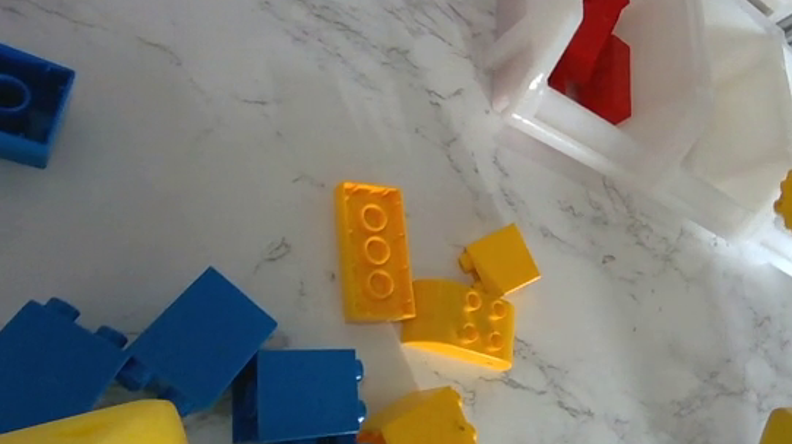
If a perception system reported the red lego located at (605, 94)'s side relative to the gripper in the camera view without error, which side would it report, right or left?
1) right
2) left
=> 1) right
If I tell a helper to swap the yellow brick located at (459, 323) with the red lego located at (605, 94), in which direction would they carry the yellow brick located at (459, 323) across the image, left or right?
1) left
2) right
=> 2) right
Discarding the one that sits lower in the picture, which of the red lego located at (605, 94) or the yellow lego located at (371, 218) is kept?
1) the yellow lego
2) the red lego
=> 2) the red lego
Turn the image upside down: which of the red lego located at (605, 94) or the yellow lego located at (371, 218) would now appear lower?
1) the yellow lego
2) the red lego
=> 2) the red lego
